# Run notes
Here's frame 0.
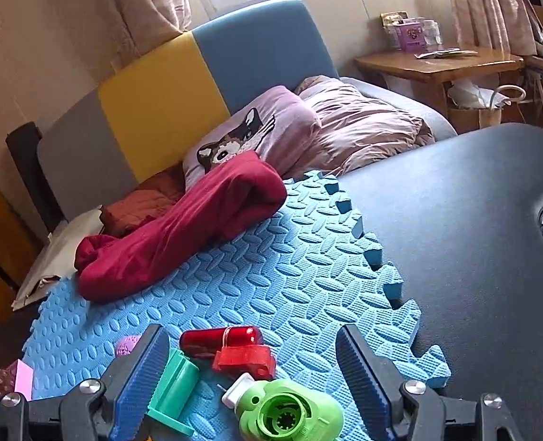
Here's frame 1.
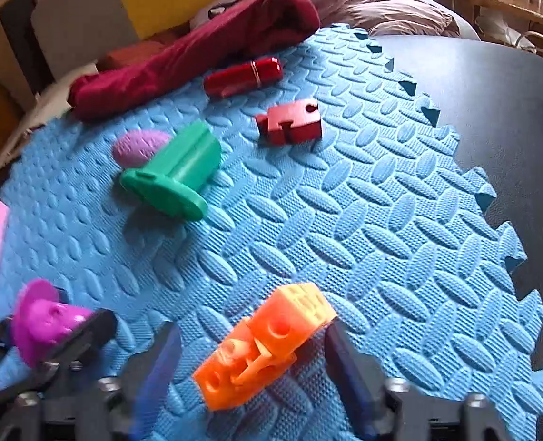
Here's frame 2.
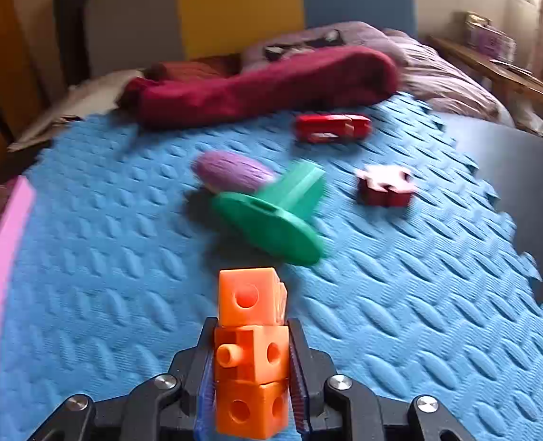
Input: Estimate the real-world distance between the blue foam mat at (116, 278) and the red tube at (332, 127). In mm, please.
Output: around 220 millimetres
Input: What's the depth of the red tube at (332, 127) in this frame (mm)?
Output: around 257 millimetres
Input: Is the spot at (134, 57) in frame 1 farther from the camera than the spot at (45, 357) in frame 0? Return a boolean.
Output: true
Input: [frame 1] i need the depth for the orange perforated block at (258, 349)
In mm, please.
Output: around 99 millimetres
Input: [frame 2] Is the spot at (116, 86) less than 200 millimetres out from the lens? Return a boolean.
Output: false
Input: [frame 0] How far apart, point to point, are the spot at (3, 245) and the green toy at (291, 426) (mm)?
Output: around 1548 millimetres
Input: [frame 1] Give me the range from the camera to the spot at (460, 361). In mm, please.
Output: around 107 millimetres
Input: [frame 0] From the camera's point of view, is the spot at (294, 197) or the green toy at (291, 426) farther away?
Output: the spot at (294, 197)
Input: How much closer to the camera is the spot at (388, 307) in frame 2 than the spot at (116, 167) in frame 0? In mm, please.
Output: 745 millimetres
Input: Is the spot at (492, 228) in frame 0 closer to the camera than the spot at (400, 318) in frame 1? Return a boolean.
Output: false
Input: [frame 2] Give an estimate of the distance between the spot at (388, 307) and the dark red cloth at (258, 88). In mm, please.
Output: around 262 millimetres
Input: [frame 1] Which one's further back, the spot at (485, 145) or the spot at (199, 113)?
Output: the spot at (199, 113)
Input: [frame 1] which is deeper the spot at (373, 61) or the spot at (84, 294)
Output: the spot at (373, 61)
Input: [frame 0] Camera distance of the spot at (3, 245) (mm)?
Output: around 968 millimetres
